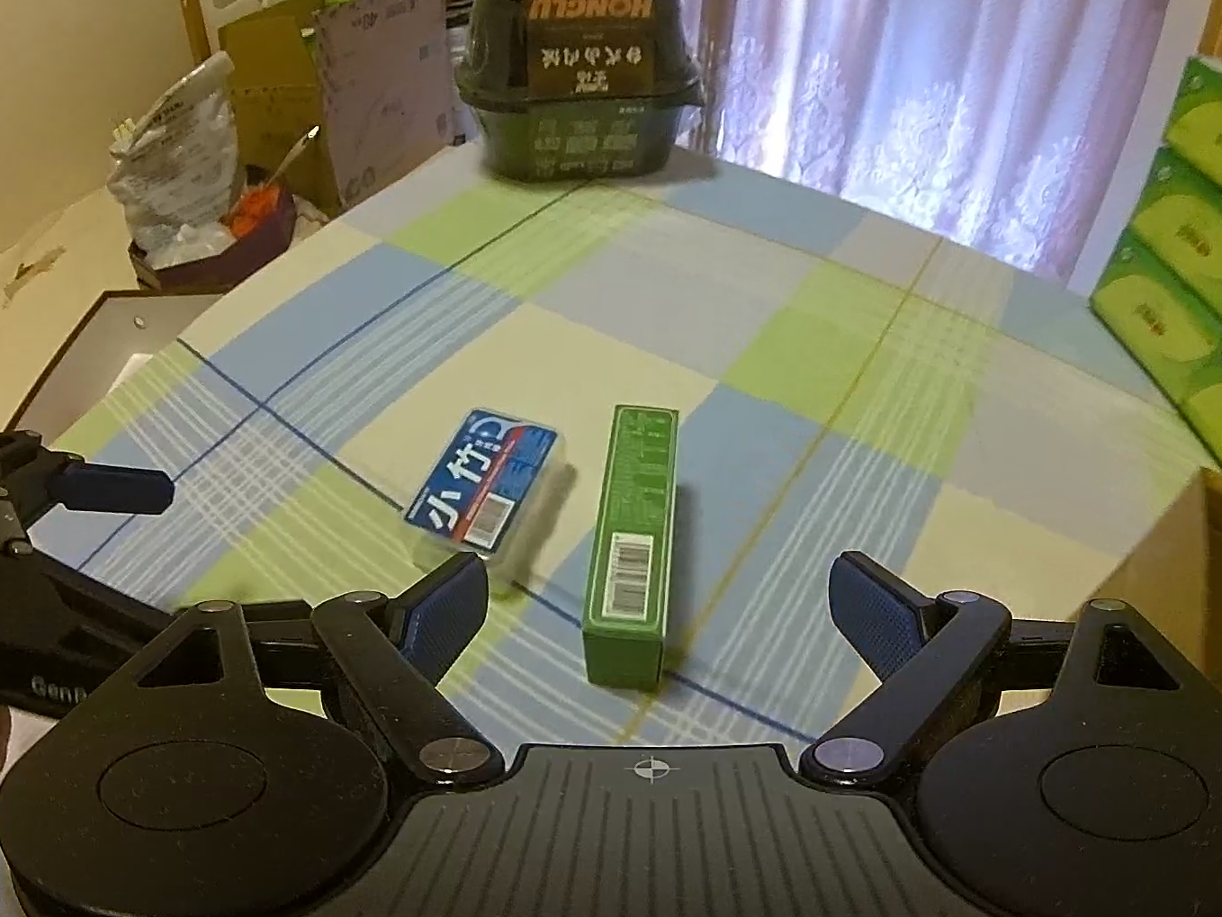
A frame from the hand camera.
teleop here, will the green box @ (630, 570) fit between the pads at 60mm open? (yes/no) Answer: Yes.
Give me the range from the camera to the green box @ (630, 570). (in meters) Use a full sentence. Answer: Along the camera's viewing axis, the green box @ (630, 570) is 0.25m out.
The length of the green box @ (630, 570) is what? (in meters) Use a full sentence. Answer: Based on the photo, the length of the green box @ (630, 570) is estimated at 0.12m.
